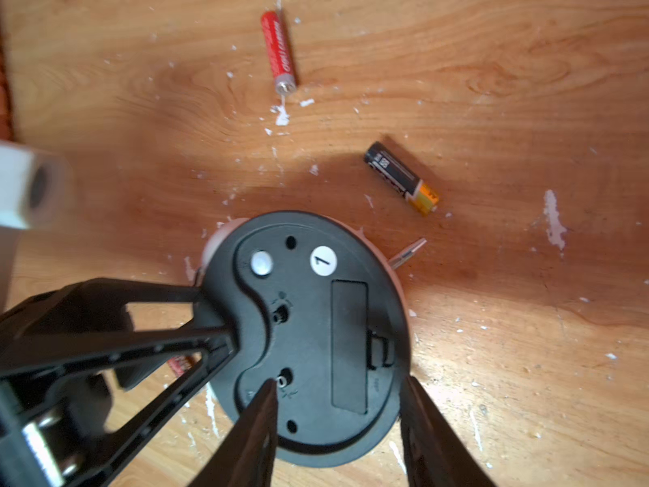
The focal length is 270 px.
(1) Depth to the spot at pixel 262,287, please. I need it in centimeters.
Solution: Approx. 14.2cm
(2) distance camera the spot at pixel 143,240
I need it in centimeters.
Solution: Approx. 25.8cm
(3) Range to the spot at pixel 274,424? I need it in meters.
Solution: Approx. 0.090m
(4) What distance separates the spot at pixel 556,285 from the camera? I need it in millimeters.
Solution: Approx. 132mm
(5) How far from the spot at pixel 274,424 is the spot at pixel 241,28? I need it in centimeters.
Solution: Approx. 23.6cm
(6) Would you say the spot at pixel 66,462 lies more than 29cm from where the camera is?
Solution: No
